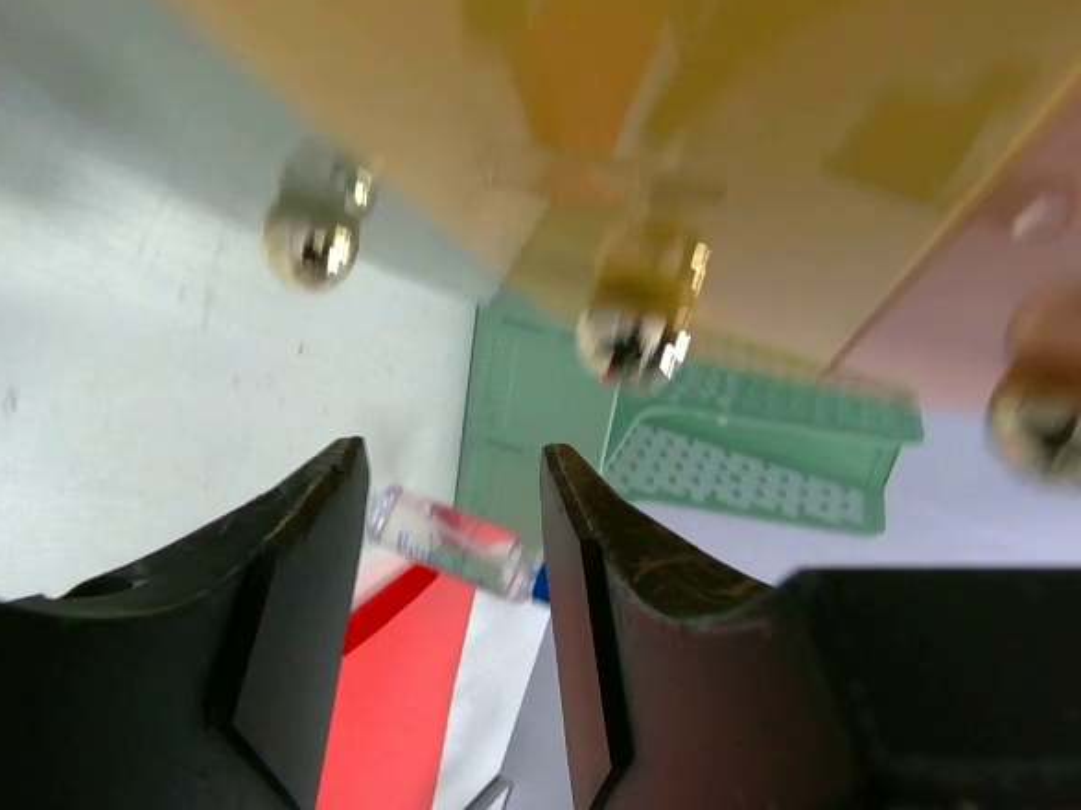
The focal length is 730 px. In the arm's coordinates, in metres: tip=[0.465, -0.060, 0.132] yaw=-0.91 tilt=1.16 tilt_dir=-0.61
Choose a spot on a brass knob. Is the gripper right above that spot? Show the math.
Brass knob: at (639, 323)
Going straight down, the gripper lands at: (83, 342)
Offset right in the image ≈ 0.018 m
Offset up in the image ≈ 0.031 m
Image right, in the arm's axes = (cos(yaw), sin(yaw)) = (cos(-0.91), sin(-0.91)) = (0.614, -0.790)
Image up, in the arm's axes = (-sin(yaw), cos(yaw)) = (0.790, 0.614)
Move = offset right × image right + offset up × image up = 0.018 × (0.614, -0.790) + 0.031 × (0.790, 0.614) = (0.036, 0.005) m
New position = tip + move = (0.465, -0.060) + (0.036, 0.005) = (0.501, -0.055) m
Distance to move = √(0.036² + 0.005²) = 0.036 m
Lined up (within 0.02 m)? 0.036 ≥ 0.02, so no
